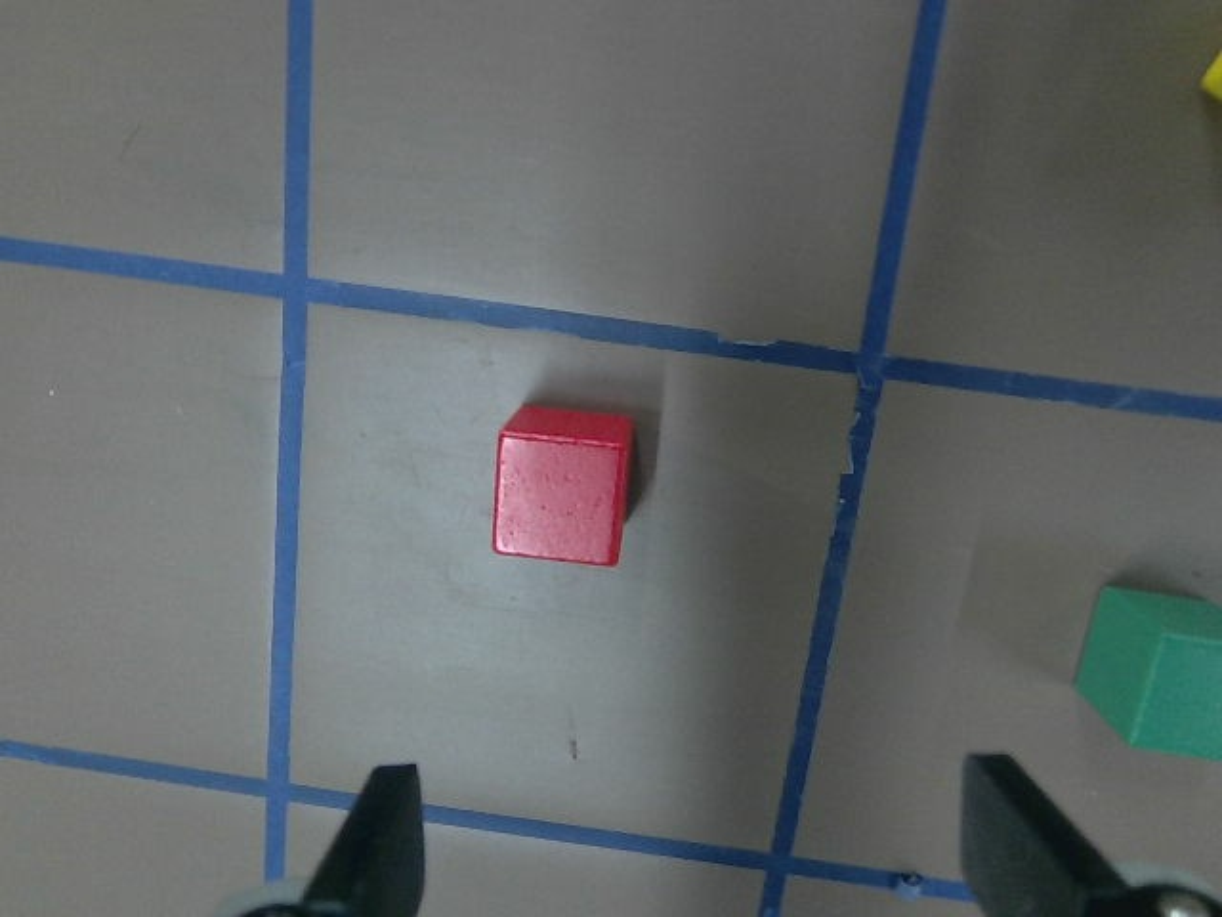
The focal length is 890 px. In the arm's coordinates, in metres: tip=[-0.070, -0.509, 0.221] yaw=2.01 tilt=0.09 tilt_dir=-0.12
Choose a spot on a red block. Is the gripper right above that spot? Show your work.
Red block: at (562, 459)
Where the gripper would land: (674, 496)
Error right in the image ≈ -0.041 m
Error up in the image ≈ 0.027 m
Image right, in the arm's axes = (cos(yaw), sin(yaw)) = (cos(2.01), sin(2.01)) = (-0.425, 0.905)
Image up, in the arm's axes = (-sin(yaw), cos(yaw)) = (-0.905, -0.425)
Move = error right × image right + error up × image up = -0.041 × (-0.425, 0.905) + 0.027 × (-0.905, -0.425) = (-0.007, -0.049) m
New position = tip + move = (-0.070, -0.509) + (-0.007, -0.049) = (-0.077, -0.558) m
Length of the move = √((-0.007)² + (-0.049)²) = 0.049 m
Lined up (within 0.02 m)? 0.049 ≥ 0.02, so no
